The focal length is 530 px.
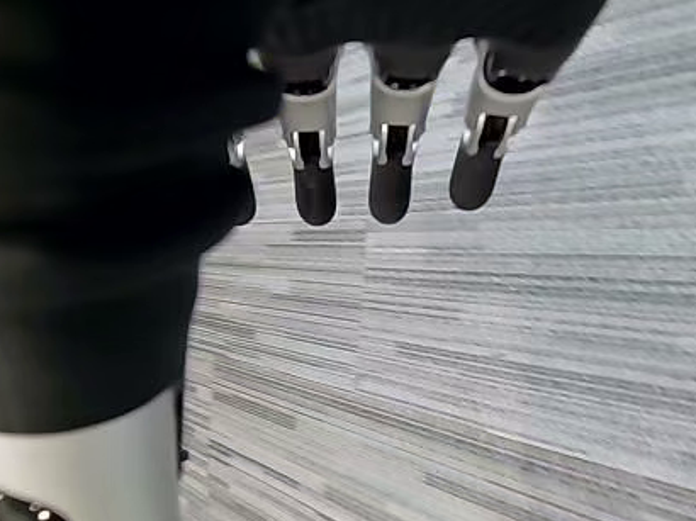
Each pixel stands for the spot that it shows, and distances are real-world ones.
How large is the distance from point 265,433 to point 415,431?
347 millimetres

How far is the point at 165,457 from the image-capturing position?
0.217ft

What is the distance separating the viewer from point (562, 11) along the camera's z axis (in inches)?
2.95

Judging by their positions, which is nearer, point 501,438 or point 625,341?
point 625,341

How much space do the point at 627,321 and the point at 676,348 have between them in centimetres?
5.2

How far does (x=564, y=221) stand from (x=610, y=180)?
0.061 metres

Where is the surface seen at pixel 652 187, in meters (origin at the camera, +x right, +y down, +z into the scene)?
(0.311, -0.072, 0.599)

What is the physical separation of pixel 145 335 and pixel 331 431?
869 mm

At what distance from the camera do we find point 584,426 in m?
0.622

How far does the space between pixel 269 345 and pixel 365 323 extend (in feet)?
0.790

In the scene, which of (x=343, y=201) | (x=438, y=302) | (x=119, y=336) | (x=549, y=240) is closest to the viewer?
(x=119, y=336)

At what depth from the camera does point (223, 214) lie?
63 mm

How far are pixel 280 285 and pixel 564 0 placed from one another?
925mm

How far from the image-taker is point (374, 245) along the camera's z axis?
2.767ft

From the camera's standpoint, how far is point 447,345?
0.747 metres

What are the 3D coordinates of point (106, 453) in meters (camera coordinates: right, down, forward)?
(-0.028, 0.022, 0.056)

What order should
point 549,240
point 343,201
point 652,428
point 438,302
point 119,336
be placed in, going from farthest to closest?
point 343,201 > point 438,302 > point 549,240 > point 652,428 > point 119,336

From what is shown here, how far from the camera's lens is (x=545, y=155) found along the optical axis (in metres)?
0.675

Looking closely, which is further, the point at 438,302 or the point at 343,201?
the point at 343,201

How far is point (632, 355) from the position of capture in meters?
0.598

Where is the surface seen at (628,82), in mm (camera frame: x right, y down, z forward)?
(292, -184, 621)

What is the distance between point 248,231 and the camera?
3.449 feet
